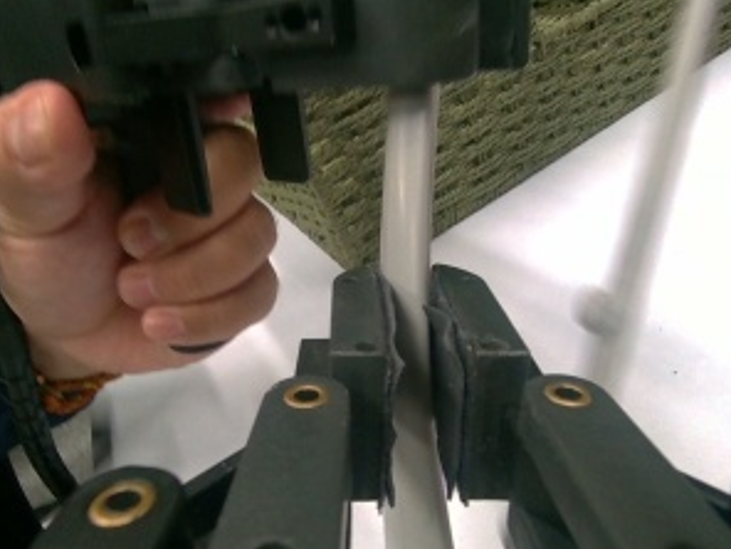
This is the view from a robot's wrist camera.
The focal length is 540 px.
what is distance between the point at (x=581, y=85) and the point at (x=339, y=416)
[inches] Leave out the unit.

12.2

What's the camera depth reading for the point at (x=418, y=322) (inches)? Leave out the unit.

3.5

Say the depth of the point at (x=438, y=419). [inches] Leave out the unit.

3.4

